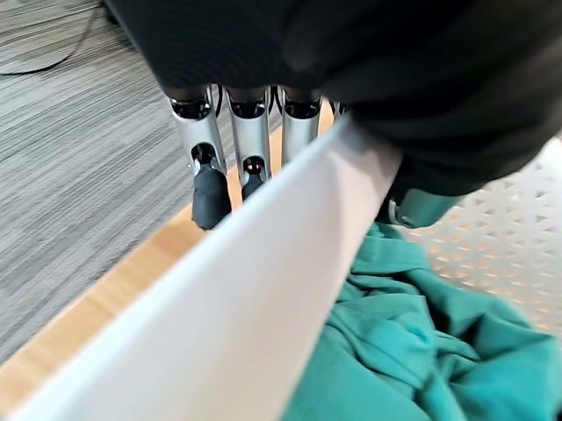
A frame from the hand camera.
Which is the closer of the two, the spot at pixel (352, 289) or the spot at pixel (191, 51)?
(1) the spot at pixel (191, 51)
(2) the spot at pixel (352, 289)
(1) the spot at pixel (191, 51)
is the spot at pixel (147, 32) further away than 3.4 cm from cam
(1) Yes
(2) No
(1) Yes
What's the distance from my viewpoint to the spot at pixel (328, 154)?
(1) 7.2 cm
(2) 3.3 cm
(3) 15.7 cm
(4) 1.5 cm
(1) 7.2 cm
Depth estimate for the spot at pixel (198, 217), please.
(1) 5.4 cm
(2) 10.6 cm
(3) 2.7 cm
(2) 10.6 cm
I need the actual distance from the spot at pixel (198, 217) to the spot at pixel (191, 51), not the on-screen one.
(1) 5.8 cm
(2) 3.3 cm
(1) 5.8 cm
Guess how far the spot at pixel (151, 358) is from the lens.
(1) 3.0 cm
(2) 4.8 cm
(2) 4.8 cm
